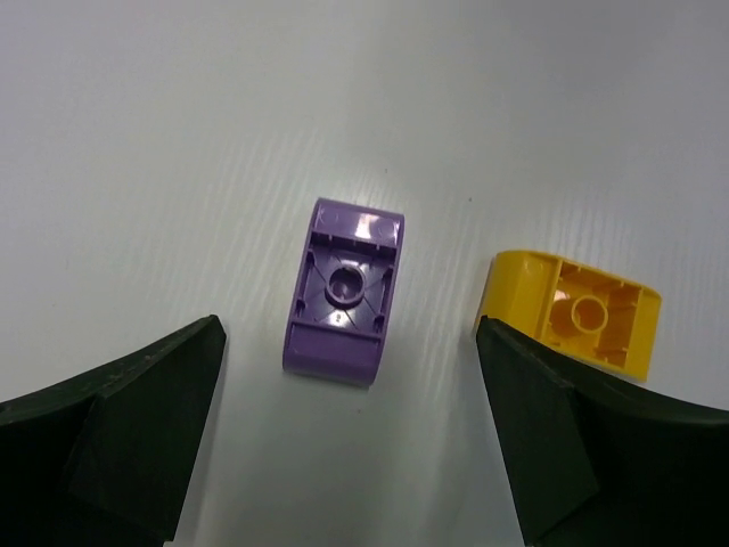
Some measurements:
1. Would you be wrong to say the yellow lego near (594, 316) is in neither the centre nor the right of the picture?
yes
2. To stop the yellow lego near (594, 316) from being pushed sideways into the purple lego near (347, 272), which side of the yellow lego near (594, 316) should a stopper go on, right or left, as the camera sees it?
left
